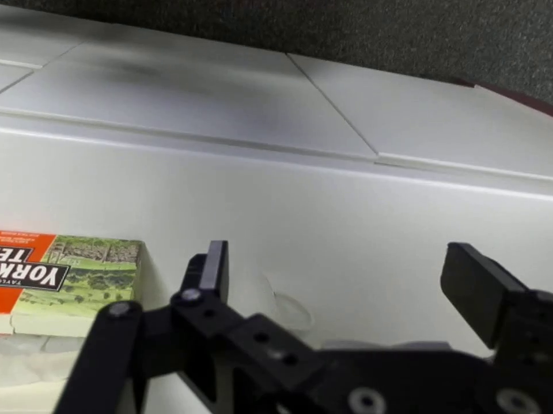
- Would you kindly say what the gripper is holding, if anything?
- The gripper doesn't appear to be holding anything, as its jaws are open and the space between them is empty.
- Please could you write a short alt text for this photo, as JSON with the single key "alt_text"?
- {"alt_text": "A black robotic gripper with open jaws above a white surface, with a colourful printed package at the left edge."}
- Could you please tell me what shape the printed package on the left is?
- A rectangular box
- Could you tell me how far apart the spot seen at (253, 291) and pixel (367, 46) really are? No need to be exact.
- ~90 centimeters
- I'd like the distance from the camera to the spot seen at (253, 291). No need to be exact.
- ~49 centimeters
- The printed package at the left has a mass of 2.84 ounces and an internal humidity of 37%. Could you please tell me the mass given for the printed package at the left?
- The mass given for the package is 2.84 ounces.
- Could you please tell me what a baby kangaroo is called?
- A joey
